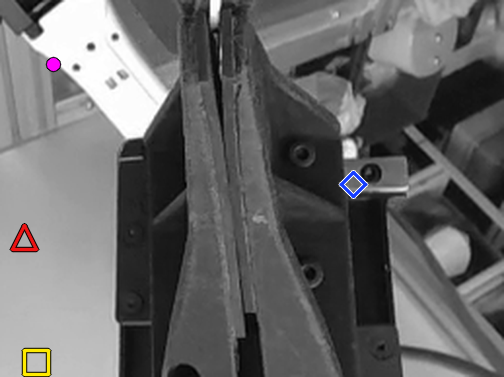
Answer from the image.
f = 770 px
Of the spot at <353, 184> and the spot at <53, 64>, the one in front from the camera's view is the spot at <353, 184>.
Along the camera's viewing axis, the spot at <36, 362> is 64.9 centimeters out.
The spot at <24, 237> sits 72.5 centimeters from the camera.
